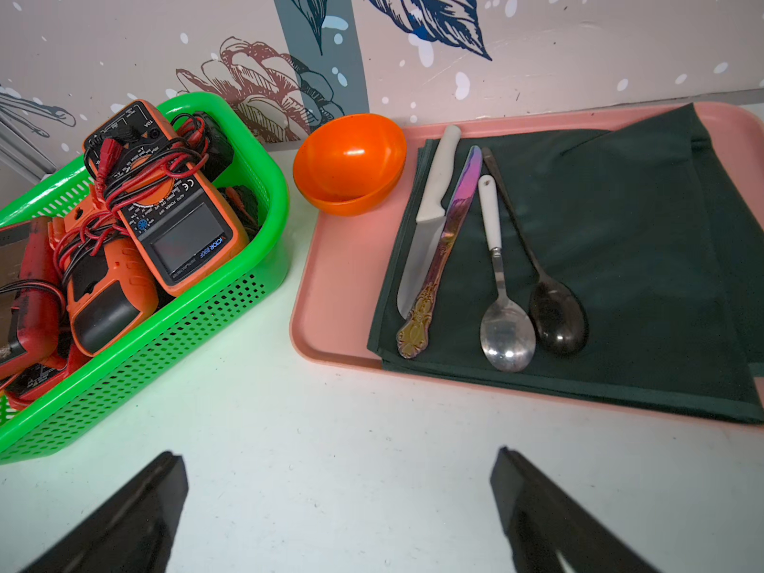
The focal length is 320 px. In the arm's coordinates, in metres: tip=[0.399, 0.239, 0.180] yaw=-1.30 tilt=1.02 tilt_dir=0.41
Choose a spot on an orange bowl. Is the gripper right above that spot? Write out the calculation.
Orange bowl: pixel (348, 165)
Going straight down, the gripper lands at: (390, 480)
Error right in the picture ≈ -0.018 m
Error up in the picture ≈ 0.275 m
Picture right, in the arm's axes = (cos(yaw), sin(yaw)) = (cos(-1.30), sin(-1.30)) = (0.267, -0.964)
Picture up, in the arm's axes = (-sin(yaw), cos(yaw)) = (0.964, 0.267)
Move = error right × picture right + error up × picture up = -0.018 × (0.267, -0.964) + 0.275 × (0.964, 0.267) = (0.260, 0.091) m
New position = tip + move = (0.399, 0.239) + (0.260, 0.091) = (0.659, 0.330) m
Distance to move = √(0.260² + 0.091²) = 0.275 m
Lined up (within 0.02 m)? 0.275 ≥ 0.02, so no
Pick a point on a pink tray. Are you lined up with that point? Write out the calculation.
Pink tray: pixel (351, 241)
Going straight down, the gripper lands at: (390, 480)
Error right in the picture ≈ -0.022 m
Error up in the picture ≈ 0.200 m
Picture right, in the arm's axes = (cos(yaw), sin(yaw)) = (cos(-1.30), sin(-1.30)) = (0.267, -0.964)
Picture up, in the arm's axes = (-sin(yaw), cos(yaw)) = (0.964, 0.267)
Move = error right × picture right + error up × picture up = -0.022 × (0.267, -0.964) + 0.200 × (0.964, 0.267) = (0.187, 0.075) m
New position = tip + move = (0.399, 0.239) + (0.187, 0.075) = (0.586, 0.314) m
Distance to move = √(0.187² + 0.075²) = 0.201 m
Lined up (within 0.02 m)? 0.201 ≥ 0.02, so no
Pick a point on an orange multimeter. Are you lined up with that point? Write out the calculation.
Orange multimeter: pixel (183, 223)
Going straight down, the gripper lands at: (390, 480)
Error right in the picture ≈ -0.152 m
Error up in the picture ≈ 0.175 m
Picture right, in the arm's axes = (cos(yaw), sin(yaw)) = (cos(-1.30), sin(-1.30)) = (0.267, -0.964)
Picture up, in the arm's axes = (-sin(yaw), cos(yaw)) = (0.964, 0.267)
Move = error right × picture right + error up × picture up = -0.152 × (0.267, -0.964) + 0.175 × (0.964, 0.267) = (0.128, 0.193) m
New position = tip + move = (0.399, 0.239) + (0.128, 0.193) = (0.527, 0.432) m
Distance to move = √(0.128² + 0.193²) = 0.232 m
Lined up (within 0.02 m)? 0.232 ≥ 0.02, so no
